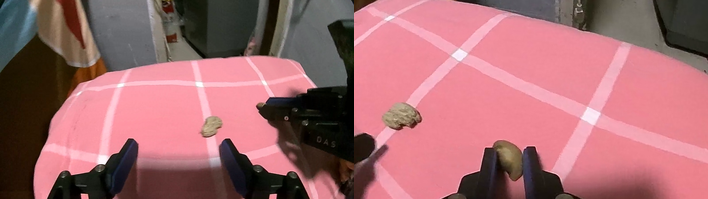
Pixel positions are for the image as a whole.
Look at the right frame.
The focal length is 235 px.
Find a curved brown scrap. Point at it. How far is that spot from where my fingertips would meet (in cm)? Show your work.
Where the fingertips would meet: at (508, 158), depth ≈ 12.9 cm
Curved brown scrap: at (509, 158), depth ≈ 11.7 cm
Ahead = object depth - fingertip depth = 11.7 - 12.9 = -1.2 cm
Right of the fingertips ≈ 0.0 cm
Down from the fingertips ≈ -0.4 cm
Straight-line distance = √(ahead² + right² + down²) = √((-1.2)² + 0.0² + (-0.4)²) = 1.3 cm
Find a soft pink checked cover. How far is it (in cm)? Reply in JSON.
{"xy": [623, 137], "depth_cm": 11.9}
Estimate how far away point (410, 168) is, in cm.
12.7
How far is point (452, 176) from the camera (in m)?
0.121
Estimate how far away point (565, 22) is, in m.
0.583
